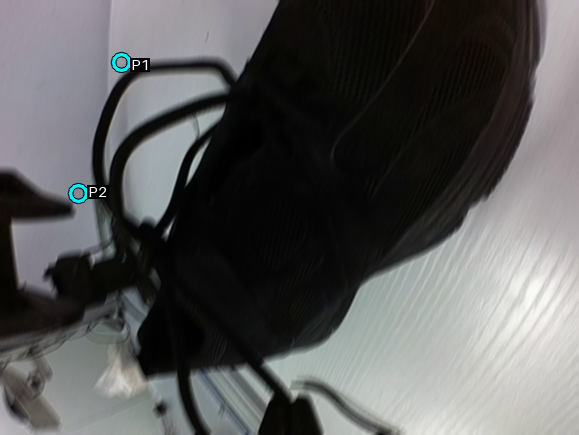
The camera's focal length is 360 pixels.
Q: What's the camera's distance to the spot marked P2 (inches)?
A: 23.7 inches.
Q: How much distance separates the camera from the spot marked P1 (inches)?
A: 17.7 inches.
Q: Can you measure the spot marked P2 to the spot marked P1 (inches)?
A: 11.1 inches.
